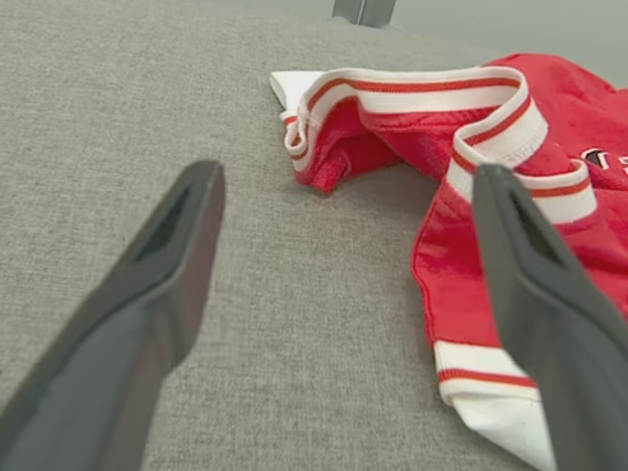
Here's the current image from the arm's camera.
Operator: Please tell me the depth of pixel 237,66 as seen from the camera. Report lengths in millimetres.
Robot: approx. 330 mm
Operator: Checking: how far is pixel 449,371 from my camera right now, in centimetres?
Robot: approx. 20.0 cm
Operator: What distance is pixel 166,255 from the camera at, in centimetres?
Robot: approx. 8.6 cm
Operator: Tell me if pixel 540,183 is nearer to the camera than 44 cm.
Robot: yes
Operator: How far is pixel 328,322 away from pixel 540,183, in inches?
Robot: approx. 3.4 in
